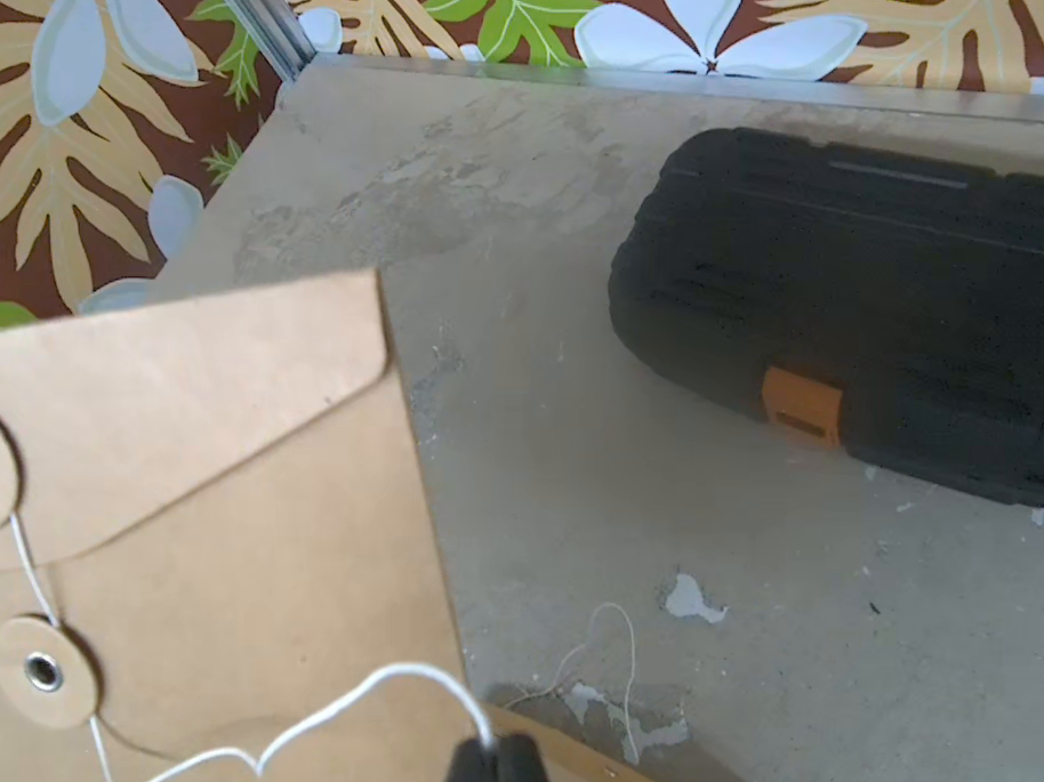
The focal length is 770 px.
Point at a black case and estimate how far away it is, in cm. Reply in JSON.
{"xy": [977, 295], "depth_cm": 35.5}
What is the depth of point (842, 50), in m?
0.538
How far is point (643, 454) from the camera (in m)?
0.456
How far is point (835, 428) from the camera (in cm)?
38.1
